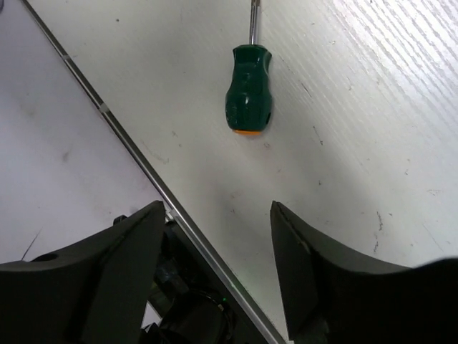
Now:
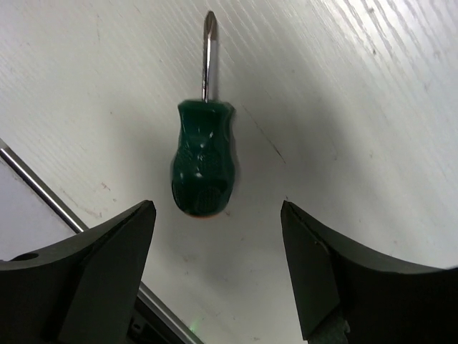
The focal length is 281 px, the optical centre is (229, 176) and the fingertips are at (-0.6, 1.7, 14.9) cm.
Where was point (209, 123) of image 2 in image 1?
[253, 58]
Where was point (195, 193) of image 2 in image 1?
[241, 109]
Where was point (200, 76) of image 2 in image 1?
[248, 32]
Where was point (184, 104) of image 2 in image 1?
[237, 47]
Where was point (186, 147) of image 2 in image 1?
[236, 77]
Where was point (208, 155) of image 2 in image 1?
[252, 81]
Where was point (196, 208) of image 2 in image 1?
[242, 122]
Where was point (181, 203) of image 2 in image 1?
[231, 120]
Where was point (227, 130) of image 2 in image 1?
[266, 67]
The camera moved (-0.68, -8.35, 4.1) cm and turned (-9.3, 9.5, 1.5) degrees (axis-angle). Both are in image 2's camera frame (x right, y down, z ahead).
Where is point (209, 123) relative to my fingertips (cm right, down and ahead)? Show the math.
In image 1: (253, 58)
Lens distortion: small
Corrected for the turn = (253, 58) rotated by (9.3, -9.5, -1.5) degrees = (202, 0)
Parallax in y = 0 - 123 = -123 px
Pixels from centre = 0 - 176 = -176 px
Depth = (focal length * move down - pixels from centre * move ahead) / parallax = (281 * (-8.35) - (-176) * 4.1) / (-123) = (-2346.35 - (-721.6)) / (-123) = -1624.75 / (-123) = 13.2 cm
Right of the camera = (x - centre x) * depth / focal length = (209 - 229) * 13.2 / 281 = -0.9 cm
Down from the camera = (y - centre y) * depth / focal length = (123 - 176) * 13.2 / 281 = -2.5 cm
From the fingertips = (right, down, depth) - fingertips = (-0.9, -2.5, 13.2) - (-0.6, 1.7, 14.9) = (-0.3, -4.2, -1.7) cm
If I closed now, would that point be between the fingertips? no
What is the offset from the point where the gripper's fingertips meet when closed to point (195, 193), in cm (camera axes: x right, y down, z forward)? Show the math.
In image 1: (241, 109)
Lens distortion: small
Corrected for the turn = (241, 109) rotated by (9.3, -9.5, -1.5) degrees = (191, 58)
Parallax in y = 58 - 193 = -135 px
Pixels from centre = 58 - 176 = -118 px
Depth = (focal length * move down - pixels from centre * move ahead) / parallax = (281 * (-8.35) - (-118) * 4.1) / (-135) = (-2346.35 - (-483.8)) / (-135) = -1862.55 / (-135) = 13.8 cm
Right of the camera = (x - centre x) * depth / focal length = (195 - 229) * 13.8 / 281 = -1.7 cm
Down from the camera = (y - centre y) * depth / focal length = (193 - 176) * 13.8 / 281 = 0.8 cm
From the fingertips = (right, down, depth) - fingertips = (-1.7, 0.8, 13.8) - (-0.6, 1.7, 14.9) = (-1.1, -0.9, -1.1) cm
If I closed now, would that point be between the fingertips? maybe
